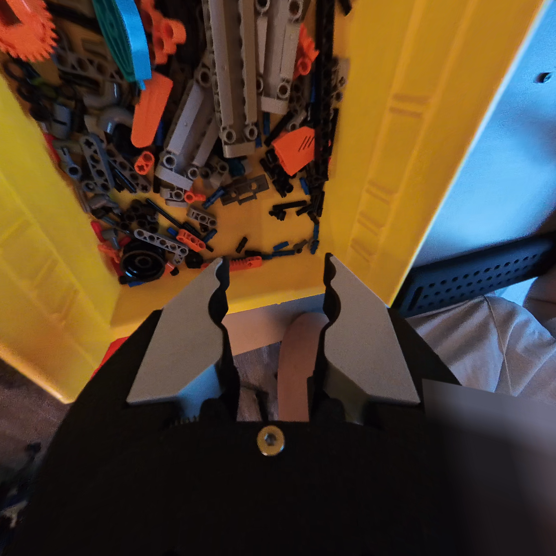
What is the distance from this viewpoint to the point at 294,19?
0.120 m

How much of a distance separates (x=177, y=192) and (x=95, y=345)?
11.8 centimetres

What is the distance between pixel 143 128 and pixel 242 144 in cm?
5.6

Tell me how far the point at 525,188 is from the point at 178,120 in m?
0.417

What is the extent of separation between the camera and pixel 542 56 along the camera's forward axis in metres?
0.199

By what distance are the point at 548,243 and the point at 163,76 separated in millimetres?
571

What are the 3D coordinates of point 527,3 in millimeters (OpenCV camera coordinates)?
(87, -96, 81)

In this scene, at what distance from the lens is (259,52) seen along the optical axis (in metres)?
0.127

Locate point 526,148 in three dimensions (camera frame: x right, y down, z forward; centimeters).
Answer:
(27.8, -14.5, 26.1)

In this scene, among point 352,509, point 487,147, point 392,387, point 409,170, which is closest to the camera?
point 352,509

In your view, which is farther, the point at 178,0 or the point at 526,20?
the point at 178,0

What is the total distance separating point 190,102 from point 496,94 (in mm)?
142

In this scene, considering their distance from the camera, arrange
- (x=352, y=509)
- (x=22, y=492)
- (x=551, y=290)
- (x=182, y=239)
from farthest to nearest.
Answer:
(x=22, y=492), (x=551, y=290), (x=182, y=239), (x=352, y=509)

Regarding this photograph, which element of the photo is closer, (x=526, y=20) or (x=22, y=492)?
(x=526, y=20)

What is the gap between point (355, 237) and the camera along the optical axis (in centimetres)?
18.7

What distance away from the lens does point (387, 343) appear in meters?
0.077

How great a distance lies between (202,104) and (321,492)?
17.6 centimetres

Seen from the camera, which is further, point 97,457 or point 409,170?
point 409,170

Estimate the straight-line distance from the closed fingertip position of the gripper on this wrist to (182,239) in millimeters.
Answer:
85

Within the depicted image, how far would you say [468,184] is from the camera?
26.8cm

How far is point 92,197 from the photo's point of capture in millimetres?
149

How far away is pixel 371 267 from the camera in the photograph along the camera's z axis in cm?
18.0

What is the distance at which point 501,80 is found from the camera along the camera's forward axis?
9.2 centimetres

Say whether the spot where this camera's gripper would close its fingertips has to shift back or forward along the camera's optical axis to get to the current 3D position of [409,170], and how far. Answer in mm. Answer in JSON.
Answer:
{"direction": "back", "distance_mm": 19}

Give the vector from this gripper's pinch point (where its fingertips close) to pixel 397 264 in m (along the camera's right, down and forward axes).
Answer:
(0.081, 0.005, 0.006)

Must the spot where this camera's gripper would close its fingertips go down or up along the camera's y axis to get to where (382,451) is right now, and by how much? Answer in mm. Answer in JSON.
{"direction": "down", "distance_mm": 50}

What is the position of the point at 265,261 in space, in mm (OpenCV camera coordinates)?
(-13, -16, 233)
